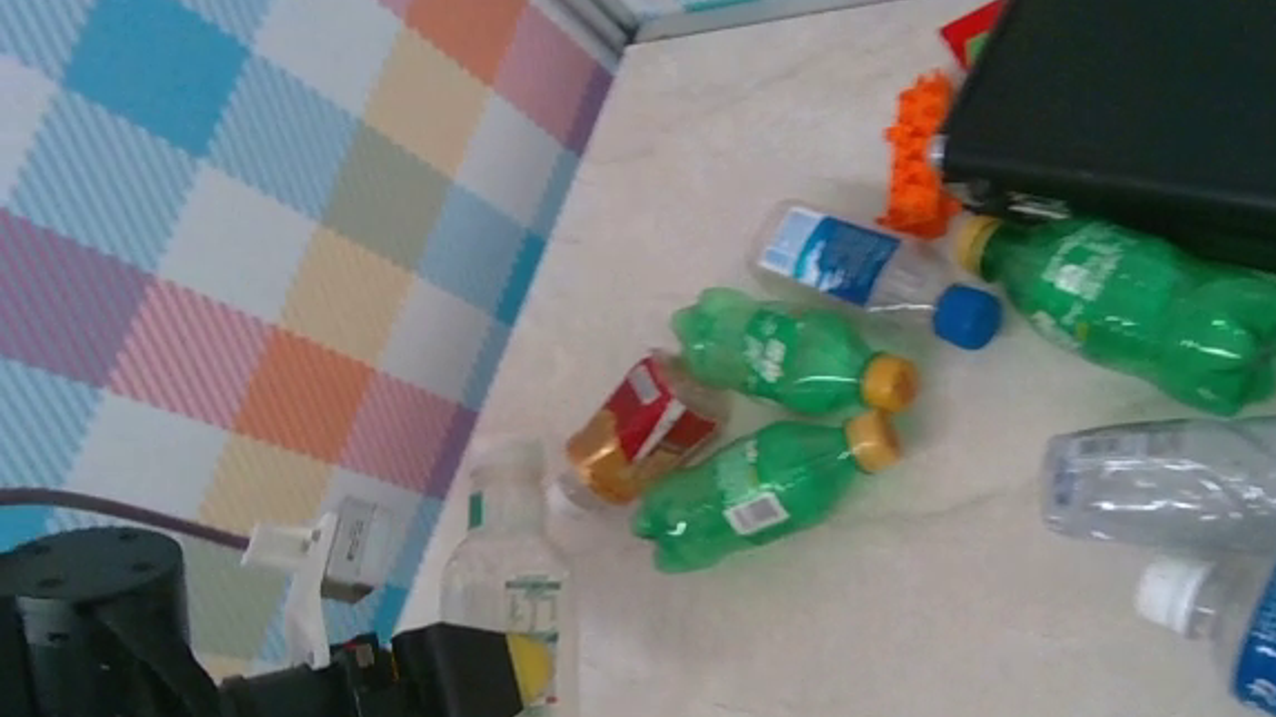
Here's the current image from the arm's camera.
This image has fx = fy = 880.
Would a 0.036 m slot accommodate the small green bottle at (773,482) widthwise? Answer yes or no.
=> No
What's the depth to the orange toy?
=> About 0.498 m
